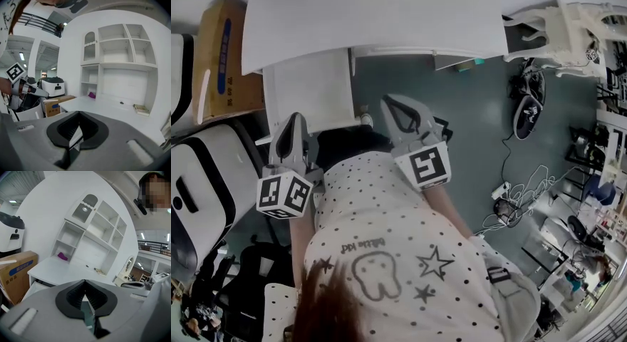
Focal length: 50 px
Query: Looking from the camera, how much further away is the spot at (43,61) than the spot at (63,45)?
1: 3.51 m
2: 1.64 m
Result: 2
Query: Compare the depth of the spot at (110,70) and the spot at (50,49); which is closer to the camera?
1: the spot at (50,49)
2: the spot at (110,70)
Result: 2
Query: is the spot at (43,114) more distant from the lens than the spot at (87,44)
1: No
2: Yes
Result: 2
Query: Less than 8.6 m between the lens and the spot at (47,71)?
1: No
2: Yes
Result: 2
